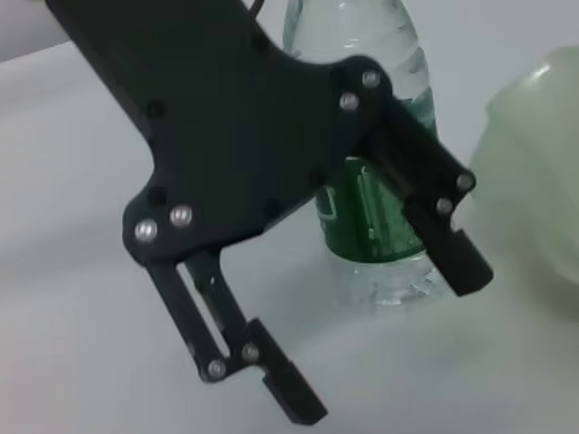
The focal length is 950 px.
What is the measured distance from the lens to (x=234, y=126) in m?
0.246

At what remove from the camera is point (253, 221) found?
244 millimetres

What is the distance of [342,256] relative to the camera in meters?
0.415

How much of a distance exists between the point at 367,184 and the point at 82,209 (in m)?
0.236

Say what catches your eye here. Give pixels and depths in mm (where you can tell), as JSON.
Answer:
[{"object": "bottle", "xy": [363, 210], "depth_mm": 391}, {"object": "fruit plate", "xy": [575, 245]}]

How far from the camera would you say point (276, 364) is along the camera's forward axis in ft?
0.815

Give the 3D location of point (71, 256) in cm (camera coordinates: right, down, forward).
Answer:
(-11.7, 2.1, 52.6)

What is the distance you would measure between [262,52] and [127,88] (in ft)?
0.116

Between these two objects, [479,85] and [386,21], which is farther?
[479,85]

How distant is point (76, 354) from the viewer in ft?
1.483

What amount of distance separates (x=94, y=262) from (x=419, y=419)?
8.62 inches

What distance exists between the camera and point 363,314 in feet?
1.398

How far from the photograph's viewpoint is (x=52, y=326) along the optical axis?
47.5 centimetres

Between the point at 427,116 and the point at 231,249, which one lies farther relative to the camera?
the point at 231,249

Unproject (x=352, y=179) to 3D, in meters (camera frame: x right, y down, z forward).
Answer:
(0.025, -0.015, 0.384)

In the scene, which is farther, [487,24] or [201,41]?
[487,24]

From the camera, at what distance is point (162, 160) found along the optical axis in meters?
0.244

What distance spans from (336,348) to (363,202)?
0.222 feet
